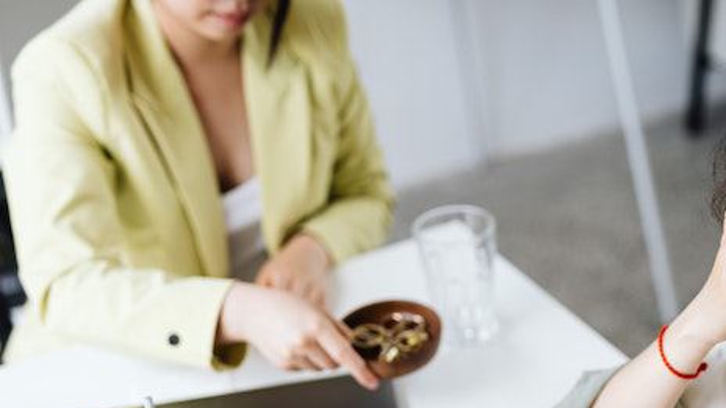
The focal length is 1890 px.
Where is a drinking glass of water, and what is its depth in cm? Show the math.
Pixel: (460, 269)
Edges: (448, 207), (473, 344)
Apparent span = sqrt((473 - 448)^2 + (344 - 207)^2) = 139 px
Actual span ≈ 12.9 cm
Distance from the camera = focal length * actual span / apparent span = 1890 * 12.9 / 139 = 175.4 cm
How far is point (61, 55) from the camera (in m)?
1.745
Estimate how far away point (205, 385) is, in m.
1.672
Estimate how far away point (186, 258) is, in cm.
191.1
